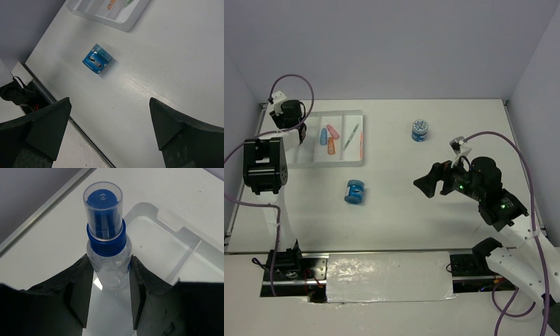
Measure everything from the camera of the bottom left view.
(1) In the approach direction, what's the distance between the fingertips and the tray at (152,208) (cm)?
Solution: About 7.3 centimetres.
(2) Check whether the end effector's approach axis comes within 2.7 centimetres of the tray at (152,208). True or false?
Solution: False.
